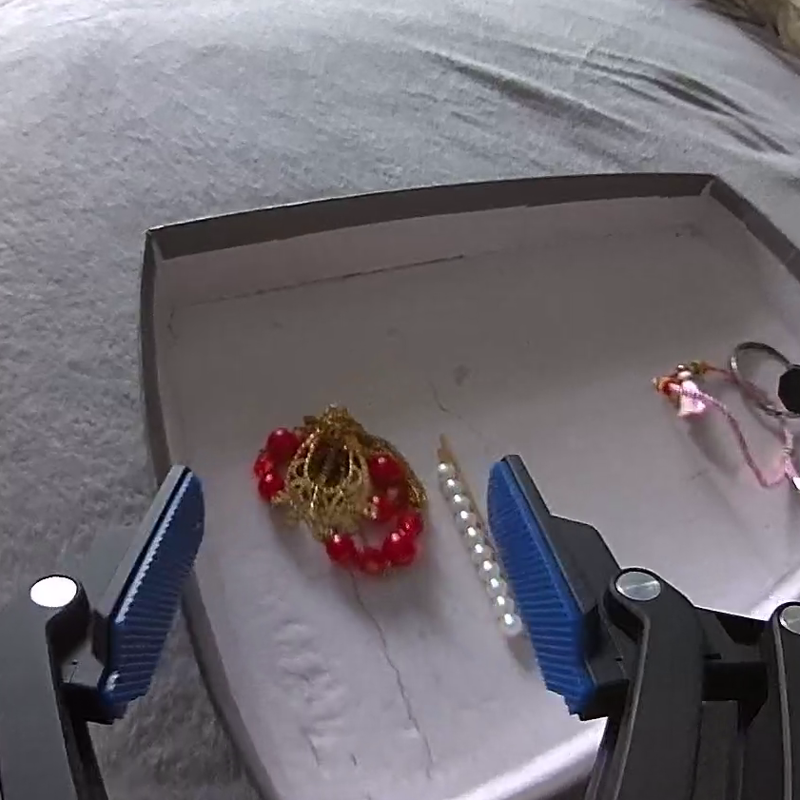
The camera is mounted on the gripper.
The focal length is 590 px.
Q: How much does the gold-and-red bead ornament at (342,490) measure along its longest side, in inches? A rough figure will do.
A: 2 inches
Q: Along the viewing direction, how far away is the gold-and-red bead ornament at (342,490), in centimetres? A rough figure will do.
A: 16 centimetres
